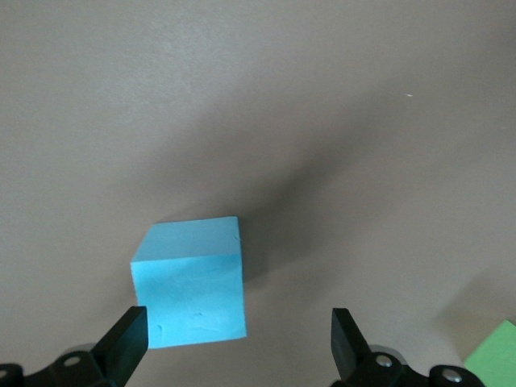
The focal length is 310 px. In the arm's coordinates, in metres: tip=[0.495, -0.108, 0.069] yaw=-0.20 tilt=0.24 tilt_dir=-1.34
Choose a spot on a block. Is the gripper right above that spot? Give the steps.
Block: pixel (187, 262)
Spot straight below the gripper: (239, 294)
Offset right in the picture ≈ -0.028 m
Offset up in the picture ≈ 0.023 m
Picture right, in the arm's axes = (cos(yaw), sin(yaw)) = (cos(-0.20), sin(-0.20)) = (0.980, -0.199)
Picture up, in the arm's axes = (-sin(yaw), cos(yaw)) = (0.199, 0.980)
Move = offset right · picture right + offset up · picture up = -0.028 · (0.980, -0.199) + 0.023 · (0.199, 0.980) = (-0.023, 0.028) m
New position = tip + move = (0.495, -0.108) + (-0.023, 0.028) = (0.472, -0.080) m
Distance to move = √((-0.023)² + 0.028²) = 0.036 m
Lined up (within 0.02 m)? 0.036 ≥ 0.02, so no
